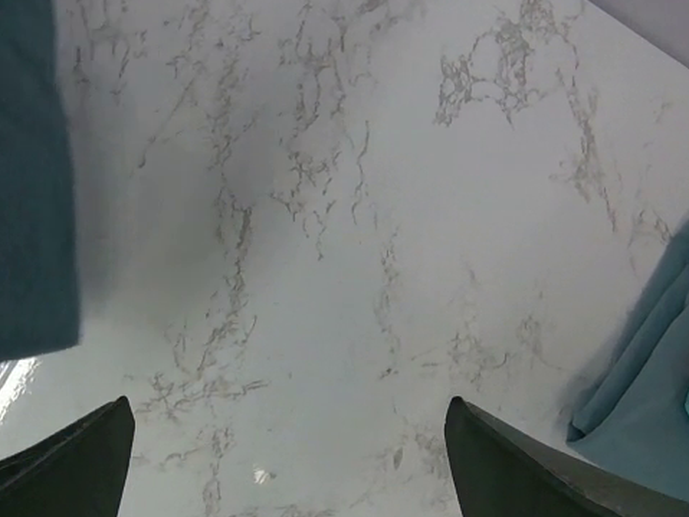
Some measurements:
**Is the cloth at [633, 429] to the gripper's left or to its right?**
Should be right.

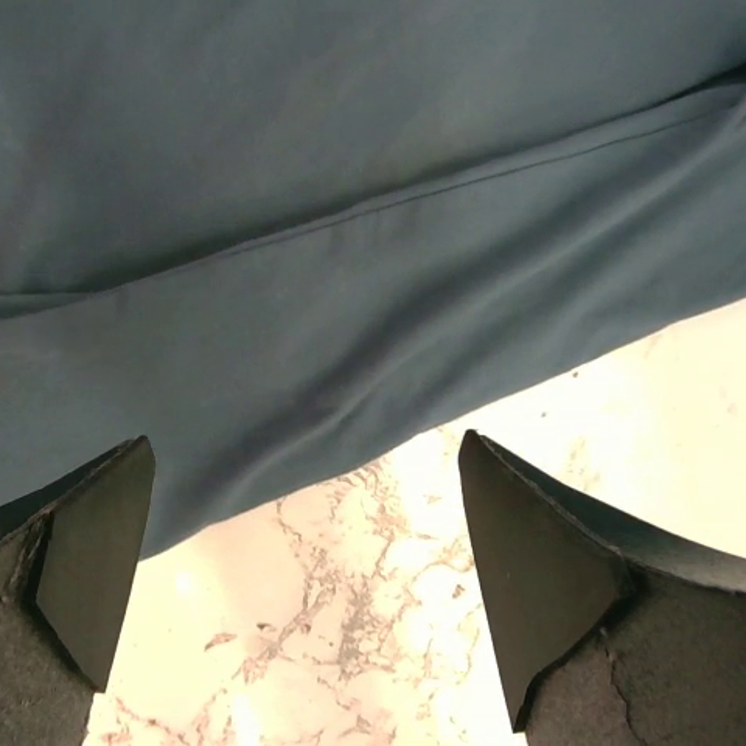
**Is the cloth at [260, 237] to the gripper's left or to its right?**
Should be left.

